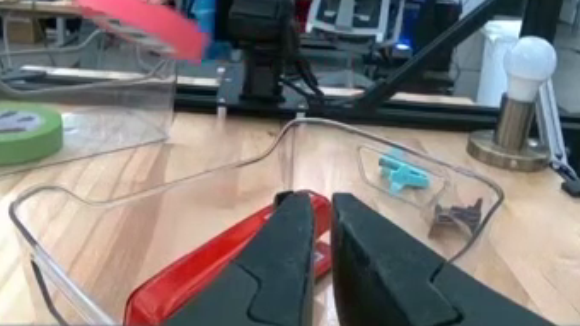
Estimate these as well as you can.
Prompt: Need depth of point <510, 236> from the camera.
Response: The camera is 517mm from point <510, 236>.

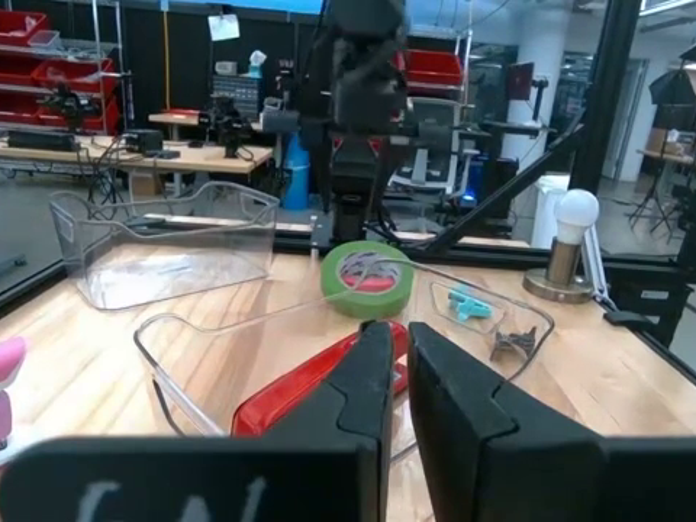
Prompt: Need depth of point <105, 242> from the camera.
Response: The camera is 534mm from point <105, 242>.

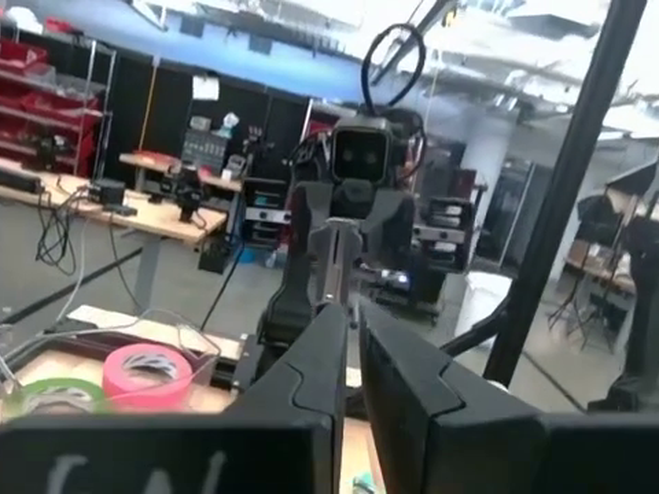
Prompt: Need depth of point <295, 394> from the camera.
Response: The camera is 64mm from point <295, 394>.

